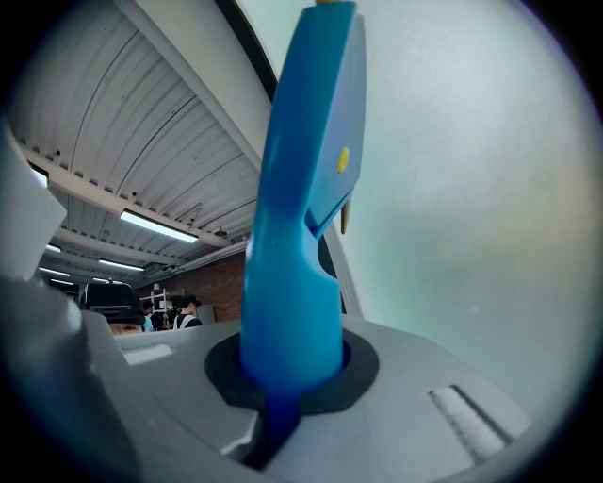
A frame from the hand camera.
### What's the length of the vector from the point at <179, 155> to the squeegee seen at <297, 237>?
Approximately 1746 millimetres.

### nearer the camera? the point at <187, 143> or the squeegee seen at <297, 237>
The squeegee seen at <297, 237> sits closer.

### Give me the range from the camera to the point at <259, 276>.
Its depth is about 57 millimetres.

### which one closer to camera, the point at <217, 350> or the point at <196, 270>?
Should be the point at <217, 350>.

### Give me the range from the camera to the point at <203, 165>.
Close to 1283 millimetres.

### Please estimate how far the point at <184, 222> lies from the point at <196, 270>.
Approximately 1760 millimetres.

### Tell me the distance from the viewpoint to the point at <179, 155>.
Maybe 1058 millimetres.

### Guess how far the point at <184, 222> is from the lens.
Its depth is about 2037 millimetres.

